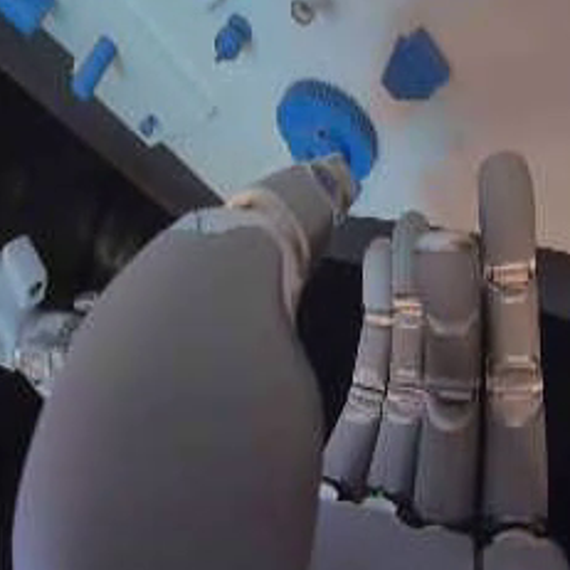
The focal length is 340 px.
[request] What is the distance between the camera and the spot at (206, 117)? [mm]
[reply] 234
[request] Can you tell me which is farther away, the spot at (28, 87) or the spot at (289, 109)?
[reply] spot at (28, 87)
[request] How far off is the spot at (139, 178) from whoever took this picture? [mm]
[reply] 577
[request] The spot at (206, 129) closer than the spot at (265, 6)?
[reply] No.
